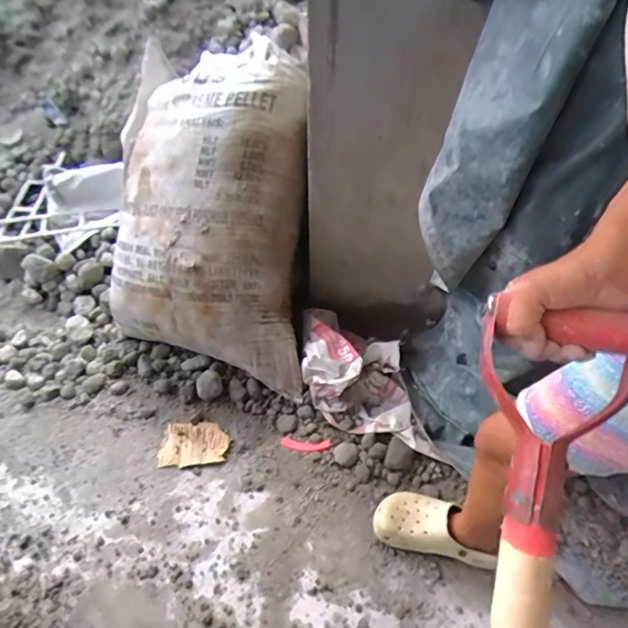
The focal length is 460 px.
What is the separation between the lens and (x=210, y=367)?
1195mm

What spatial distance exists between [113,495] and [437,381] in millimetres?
781

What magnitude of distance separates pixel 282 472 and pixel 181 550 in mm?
255

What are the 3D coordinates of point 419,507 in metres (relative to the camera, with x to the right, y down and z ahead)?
(0.212, 0.386, 0.910)

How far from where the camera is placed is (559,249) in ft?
2.19

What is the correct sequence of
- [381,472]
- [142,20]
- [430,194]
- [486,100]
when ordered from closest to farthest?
[486,100] < [430,194] < [381,472] < [142,20]

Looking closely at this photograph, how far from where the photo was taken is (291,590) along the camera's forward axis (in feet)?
2.78

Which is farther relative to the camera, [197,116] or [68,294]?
[68,294]

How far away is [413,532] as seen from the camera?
872 millimetres

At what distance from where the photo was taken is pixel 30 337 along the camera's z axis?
137.8 centimetres

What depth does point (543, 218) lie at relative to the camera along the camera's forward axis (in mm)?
652

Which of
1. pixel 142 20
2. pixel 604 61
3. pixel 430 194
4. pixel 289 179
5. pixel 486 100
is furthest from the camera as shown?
pixel 142 20

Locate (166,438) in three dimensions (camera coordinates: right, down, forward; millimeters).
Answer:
(-357, 299, 1100)

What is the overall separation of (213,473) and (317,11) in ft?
3.17

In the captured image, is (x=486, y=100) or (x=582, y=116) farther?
(x=486, y=100)

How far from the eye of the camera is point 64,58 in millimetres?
1920

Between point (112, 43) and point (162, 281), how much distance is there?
1006 mm

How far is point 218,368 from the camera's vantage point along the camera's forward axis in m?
1.21

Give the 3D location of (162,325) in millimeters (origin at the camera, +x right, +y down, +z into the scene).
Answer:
(-353, 26, 1060)

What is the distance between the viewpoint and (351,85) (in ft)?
3.00

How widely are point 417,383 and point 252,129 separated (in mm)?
720

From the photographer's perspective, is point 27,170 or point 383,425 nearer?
point 383,425

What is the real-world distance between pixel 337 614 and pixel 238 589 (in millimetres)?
188
